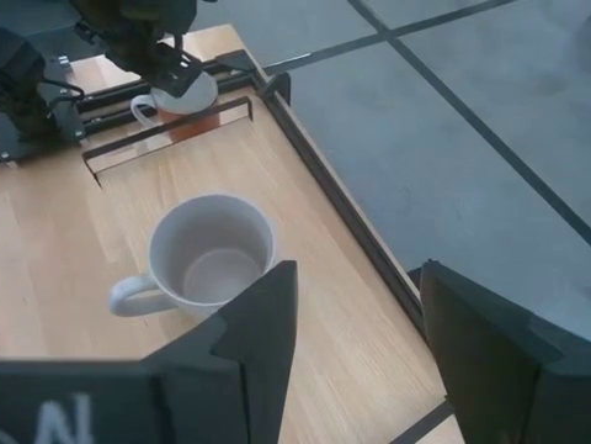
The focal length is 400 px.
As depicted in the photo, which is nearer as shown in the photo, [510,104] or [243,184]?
[243,184]

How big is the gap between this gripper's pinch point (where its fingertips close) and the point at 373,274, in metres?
0.477

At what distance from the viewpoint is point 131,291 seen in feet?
1.015

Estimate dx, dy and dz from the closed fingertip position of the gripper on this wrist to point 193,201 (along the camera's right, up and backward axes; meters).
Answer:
(-0.103, 0.036, -0.238)

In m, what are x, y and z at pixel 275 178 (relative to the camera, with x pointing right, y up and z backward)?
(-0.023, 0.051, -0.471)

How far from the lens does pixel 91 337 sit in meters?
0.515

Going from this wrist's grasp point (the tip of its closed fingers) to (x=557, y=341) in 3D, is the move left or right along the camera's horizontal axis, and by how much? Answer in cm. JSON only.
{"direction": "right", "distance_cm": 2.7}

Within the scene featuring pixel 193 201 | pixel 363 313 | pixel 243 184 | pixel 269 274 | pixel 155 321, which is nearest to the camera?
pixel 269 274

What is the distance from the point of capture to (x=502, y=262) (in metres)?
1.703

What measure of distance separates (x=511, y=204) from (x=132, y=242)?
6.218 ft

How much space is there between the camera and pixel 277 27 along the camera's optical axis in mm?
2543

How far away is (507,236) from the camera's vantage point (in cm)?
177.7

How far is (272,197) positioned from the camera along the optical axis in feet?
1.498

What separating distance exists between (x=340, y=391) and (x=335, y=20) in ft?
8.932

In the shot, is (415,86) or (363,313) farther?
(415,86)

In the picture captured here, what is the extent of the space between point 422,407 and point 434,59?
2.491m

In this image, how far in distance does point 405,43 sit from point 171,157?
2.423 meters

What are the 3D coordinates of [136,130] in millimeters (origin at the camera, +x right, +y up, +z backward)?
(-273, 157, -697)

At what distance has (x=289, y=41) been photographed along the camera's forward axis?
2479mm

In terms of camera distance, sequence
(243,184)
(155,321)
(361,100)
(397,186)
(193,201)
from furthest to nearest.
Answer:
1. (361,100)
2. (397,186)
3. (155,321)
4. (243,184)
5. (193,201)

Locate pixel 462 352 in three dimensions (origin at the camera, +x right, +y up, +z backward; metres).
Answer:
(0.034, -0.026, -0.078)

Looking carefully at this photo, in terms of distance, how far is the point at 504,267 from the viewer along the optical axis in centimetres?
169.2

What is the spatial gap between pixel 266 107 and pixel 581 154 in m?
2.093

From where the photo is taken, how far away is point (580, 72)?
244.6cm

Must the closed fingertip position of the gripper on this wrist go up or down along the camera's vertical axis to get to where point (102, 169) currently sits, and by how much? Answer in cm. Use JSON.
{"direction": "up", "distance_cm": 7.8}

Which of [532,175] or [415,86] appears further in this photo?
[415,86]

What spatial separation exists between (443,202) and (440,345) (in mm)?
1890
